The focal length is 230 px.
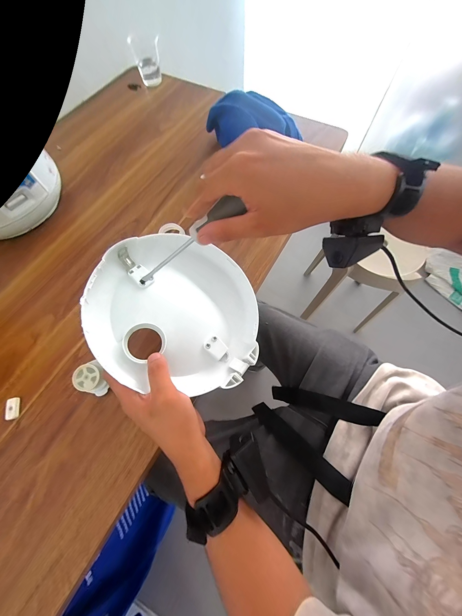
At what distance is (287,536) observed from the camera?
360 mm

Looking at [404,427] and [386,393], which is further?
[386,393]

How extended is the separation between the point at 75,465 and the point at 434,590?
35.9 centimetres

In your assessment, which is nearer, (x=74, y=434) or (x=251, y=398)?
(x=74, y=434)

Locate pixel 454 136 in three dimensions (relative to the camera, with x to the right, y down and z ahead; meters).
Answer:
(0.893, -0.686, 0.920)

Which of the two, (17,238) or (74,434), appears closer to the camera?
(74,434)

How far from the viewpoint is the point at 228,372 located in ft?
0.958

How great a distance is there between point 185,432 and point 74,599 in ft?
2.376

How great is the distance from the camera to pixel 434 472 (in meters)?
0.231

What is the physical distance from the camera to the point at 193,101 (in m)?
0.567

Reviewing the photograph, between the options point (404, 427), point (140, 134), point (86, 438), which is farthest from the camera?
point (140, 134)

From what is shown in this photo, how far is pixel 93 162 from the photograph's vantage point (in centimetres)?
48.6

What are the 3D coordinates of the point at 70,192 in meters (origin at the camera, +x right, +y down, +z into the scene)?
(-0.318, -0.228, 0.454)

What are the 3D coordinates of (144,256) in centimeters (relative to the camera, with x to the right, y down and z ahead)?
(-11.8, -7.0, 31.3)

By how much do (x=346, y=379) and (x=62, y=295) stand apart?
521 millimetres

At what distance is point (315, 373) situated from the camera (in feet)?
1.507

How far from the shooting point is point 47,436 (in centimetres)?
29.0

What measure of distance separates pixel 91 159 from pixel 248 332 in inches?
19.85

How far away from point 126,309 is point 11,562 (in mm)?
287

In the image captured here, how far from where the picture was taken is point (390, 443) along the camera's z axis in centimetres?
26.8

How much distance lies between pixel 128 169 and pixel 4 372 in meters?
0.424

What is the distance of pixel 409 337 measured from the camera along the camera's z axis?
0.966m

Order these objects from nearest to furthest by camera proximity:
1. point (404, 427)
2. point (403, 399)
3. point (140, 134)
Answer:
1. point (404, 427)
2. point (403, 399)
3. point (140, 134)
